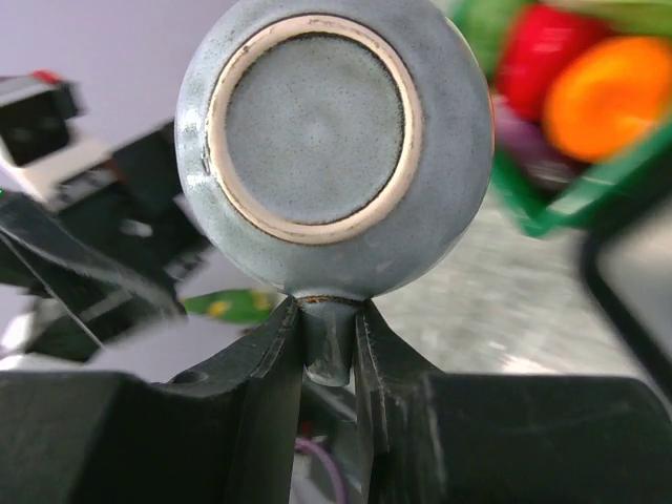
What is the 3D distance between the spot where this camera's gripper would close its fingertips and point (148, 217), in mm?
189

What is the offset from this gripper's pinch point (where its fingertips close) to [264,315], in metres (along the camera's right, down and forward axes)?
(-0.147, 0.106, 0.635)

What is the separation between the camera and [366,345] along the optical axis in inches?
3.62

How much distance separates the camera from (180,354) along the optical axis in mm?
844

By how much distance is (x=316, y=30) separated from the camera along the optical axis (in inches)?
3.75

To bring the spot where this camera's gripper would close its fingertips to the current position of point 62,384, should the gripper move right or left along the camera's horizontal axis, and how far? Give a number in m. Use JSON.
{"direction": "left", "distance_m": 0.018}

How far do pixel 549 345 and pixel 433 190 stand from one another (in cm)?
31.1

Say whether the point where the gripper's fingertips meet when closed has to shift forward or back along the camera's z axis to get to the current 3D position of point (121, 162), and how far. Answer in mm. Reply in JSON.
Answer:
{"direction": "forward", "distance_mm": 122}

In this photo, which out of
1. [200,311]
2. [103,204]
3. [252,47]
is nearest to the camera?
[252,47]

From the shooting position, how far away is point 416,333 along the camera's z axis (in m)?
0.487

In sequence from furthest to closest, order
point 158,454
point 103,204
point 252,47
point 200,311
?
point 200,311 > point 103,204 > point 252,47 > point 158,454

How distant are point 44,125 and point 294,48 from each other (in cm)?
23.6

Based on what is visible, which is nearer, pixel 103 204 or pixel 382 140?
pixel 382 140

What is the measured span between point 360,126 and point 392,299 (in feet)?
1.458

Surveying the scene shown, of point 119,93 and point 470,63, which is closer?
point 470,63

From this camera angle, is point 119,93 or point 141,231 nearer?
point 141,231

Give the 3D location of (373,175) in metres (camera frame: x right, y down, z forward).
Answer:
(0.007, -0.018, 0.101)

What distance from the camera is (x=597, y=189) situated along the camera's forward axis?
0.899ft

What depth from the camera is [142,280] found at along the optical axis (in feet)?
0.710

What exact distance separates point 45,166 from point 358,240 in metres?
0.255

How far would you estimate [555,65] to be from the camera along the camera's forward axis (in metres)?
0.308

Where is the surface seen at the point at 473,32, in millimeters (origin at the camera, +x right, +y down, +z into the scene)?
(120, -202, 379)

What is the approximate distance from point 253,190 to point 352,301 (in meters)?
0.041

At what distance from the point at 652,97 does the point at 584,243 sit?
0.109m

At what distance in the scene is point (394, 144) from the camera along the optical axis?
0.099 metres

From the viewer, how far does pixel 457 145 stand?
0.332ft

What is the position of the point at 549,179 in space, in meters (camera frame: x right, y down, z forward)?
(0.163, -0.056, 0.325)
